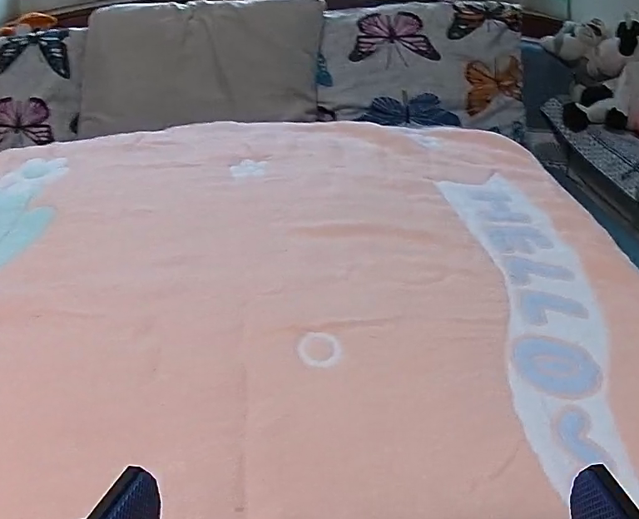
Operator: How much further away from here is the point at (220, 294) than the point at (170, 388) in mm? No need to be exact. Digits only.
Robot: 72
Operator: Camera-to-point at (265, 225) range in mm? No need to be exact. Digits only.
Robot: 413
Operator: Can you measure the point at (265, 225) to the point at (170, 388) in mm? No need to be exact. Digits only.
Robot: 181
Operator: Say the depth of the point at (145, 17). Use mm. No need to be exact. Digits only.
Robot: 1106
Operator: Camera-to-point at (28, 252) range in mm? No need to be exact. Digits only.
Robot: 381
